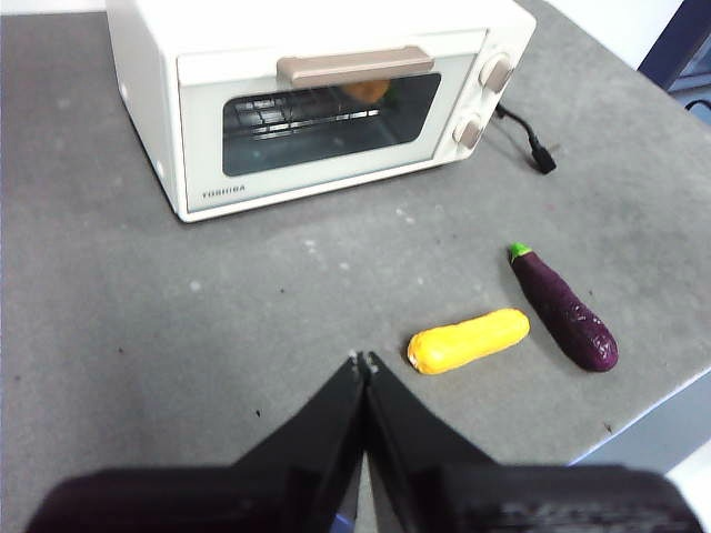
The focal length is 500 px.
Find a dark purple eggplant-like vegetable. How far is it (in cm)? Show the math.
Position in the image: (563, 308)
Edge pixels: (508, 256), (612, 368)
Apparent span = √((612 − 508)² + (368 − 256)²) = 153 px
Real span ≈ 15.7 cm
Depth = focal length × real span / apparent span = 500 × 15.7 / 153 = 51.3 cm
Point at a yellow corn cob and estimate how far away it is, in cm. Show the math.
Position in the image: (467, 341)
Edge pixels: (463, 321), (474, 360)
Apparent span = √((474 − 463)² + (360 − 321)²) = 41 px
Real span ≈ 3.6 cm
Depth = focal length × real span / apparent span = 500 × 3.6 / 41 = 43.9 cm
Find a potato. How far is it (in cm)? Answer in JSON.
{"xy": [366, 91], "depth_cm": 46.8}
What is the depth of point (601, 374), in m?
0.510
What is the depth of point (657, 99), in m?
0.917
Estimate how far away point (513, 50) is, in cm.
51.3
